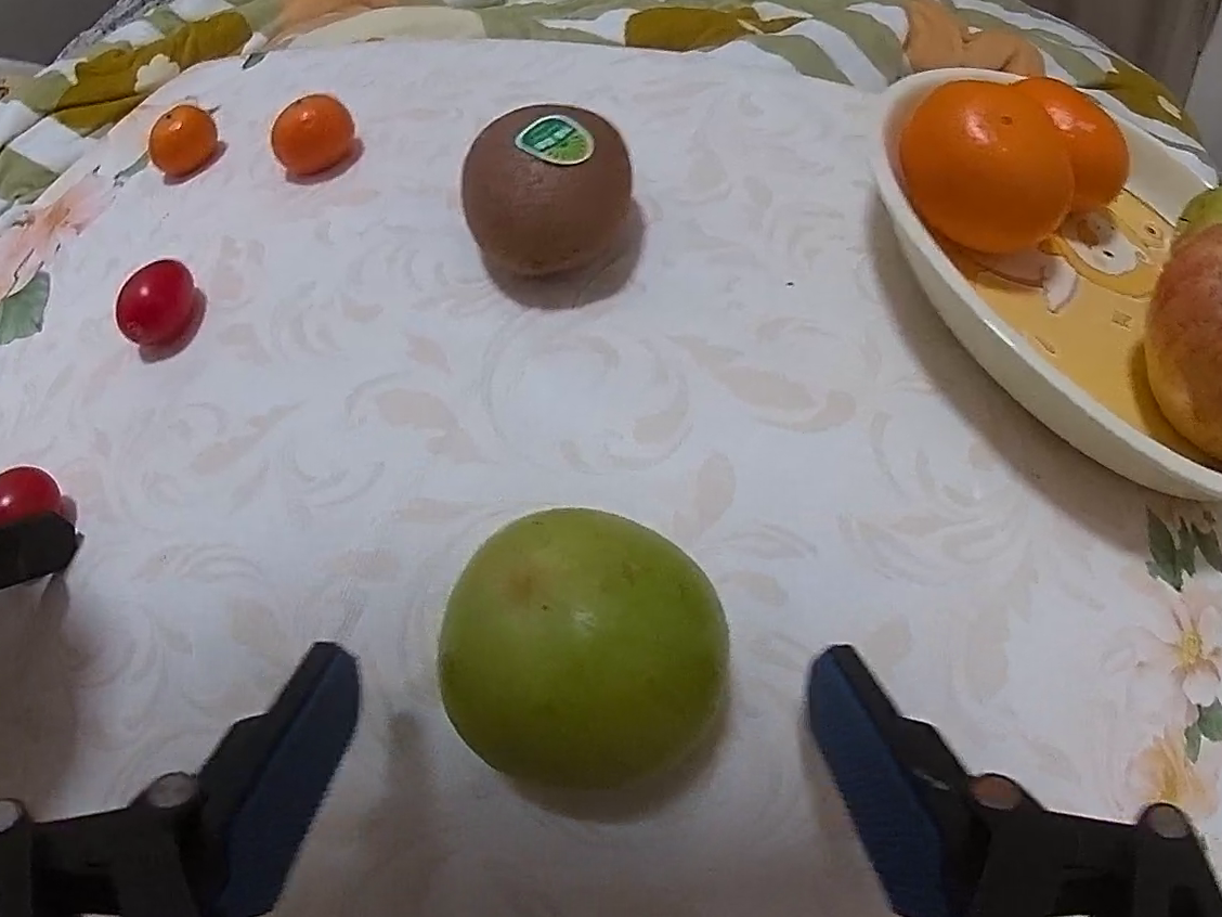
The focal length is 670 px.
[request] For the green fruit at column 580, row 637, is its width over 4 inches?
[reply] No
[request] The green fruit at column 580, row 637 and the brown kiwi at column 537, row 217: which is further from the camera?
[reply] Between the green fruit at column 580, row 637 and the brown kiwi at column 537, row 217, the object deeper in the scene is the brown kiwi.
